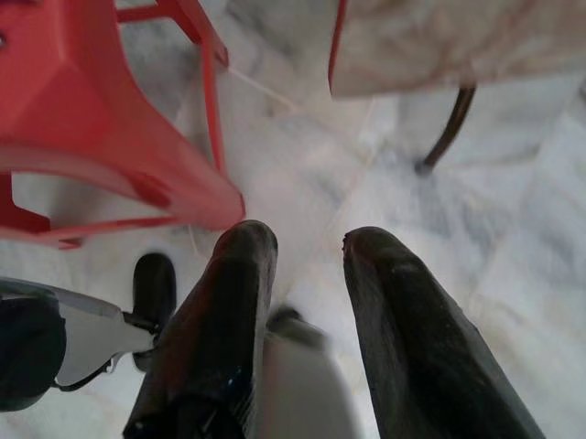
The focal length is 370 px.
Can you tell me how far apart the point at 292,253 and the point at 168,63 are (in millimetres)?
400

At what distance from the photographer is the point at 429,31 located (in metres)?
0.269

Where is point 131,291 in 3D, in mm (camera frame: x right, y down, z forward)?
(-267, 128, 632)

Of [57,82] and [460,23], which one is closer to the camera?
[57,82]

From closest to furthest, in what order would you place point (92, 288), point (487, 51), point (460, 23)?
point (460, 23) < point (487, 51) < point (92, 288)

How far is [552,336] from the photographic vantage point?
0.646 metres

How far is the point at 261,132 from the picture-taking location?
649 mm

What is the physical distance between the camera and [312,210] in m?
0.643

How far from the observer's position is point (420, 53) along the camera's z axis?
301mm

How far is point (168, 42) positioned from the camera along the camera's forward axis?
64.6 cm

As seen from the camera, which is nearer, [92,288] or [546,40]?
[546,40]

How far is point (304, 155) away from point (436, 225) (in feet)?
0.876

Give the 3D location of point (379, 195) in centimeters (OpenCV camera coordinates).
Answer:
(16.6, -3.9, 64.7)

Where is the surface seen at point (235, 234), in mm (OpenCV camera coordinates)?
(-12, 4, 84)

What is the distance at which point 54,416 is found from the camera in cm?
61.9

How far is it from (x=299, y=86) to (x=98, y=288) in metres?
0.500

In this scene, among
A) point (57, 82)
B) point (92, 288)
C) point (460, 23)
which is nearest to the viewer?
point (57, 82)

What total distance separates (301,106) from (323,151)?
0.090 meters

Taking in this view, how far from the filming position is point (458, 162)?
65.2cm

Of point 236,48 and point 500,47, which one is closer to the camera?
point 500,47

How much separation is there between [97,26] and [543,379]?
0.822 metres

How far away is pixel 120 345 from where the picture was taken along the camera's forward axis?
0.441 metres

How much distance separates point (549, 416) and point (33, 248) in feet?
3.132
